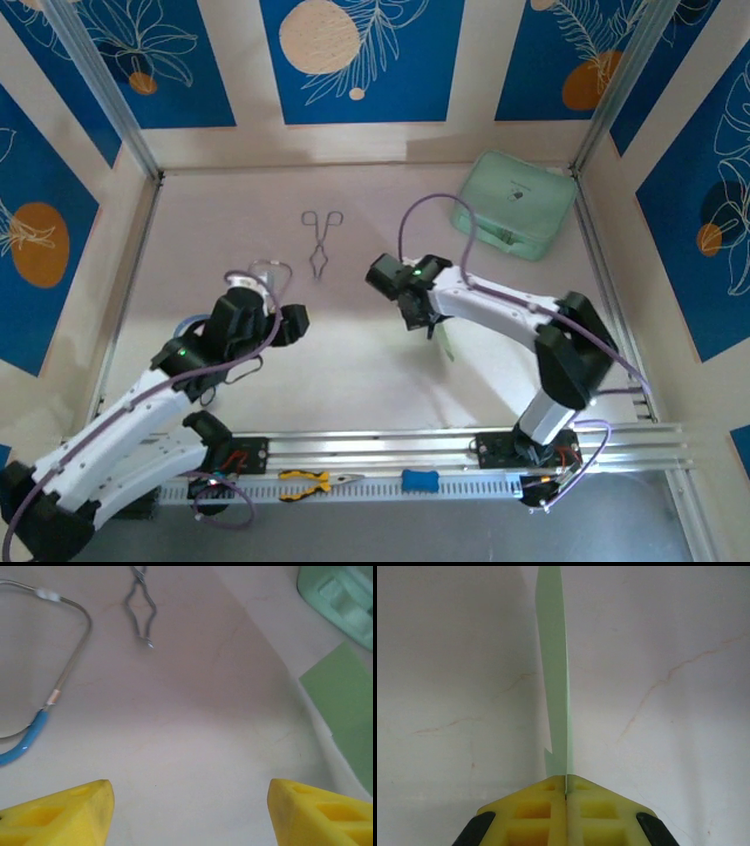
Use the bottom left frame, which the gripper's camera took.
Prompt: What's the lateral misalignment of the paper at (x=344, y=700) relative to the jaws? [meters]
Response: Right by 0.207 meters.

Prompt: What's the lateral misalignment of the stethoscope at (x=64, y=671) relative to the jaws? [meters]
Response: Left by 0.133 meters.

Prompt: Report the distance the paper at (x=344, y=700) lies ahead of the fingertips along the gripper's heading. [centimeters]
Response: About 20.8 centimeters.

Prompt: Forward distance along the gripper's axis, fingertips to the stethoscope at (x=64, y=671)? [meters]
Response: About 0.164 meters.

